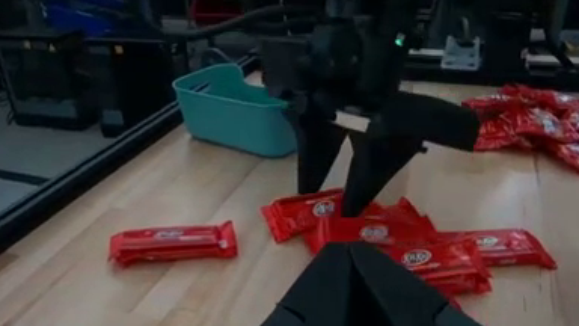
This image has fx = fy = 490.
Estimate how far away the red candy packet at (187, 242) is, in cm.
34.3
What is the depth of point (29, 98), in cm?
275.4
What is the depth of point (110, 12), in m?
3.09
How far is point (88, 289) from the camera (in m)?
0.33
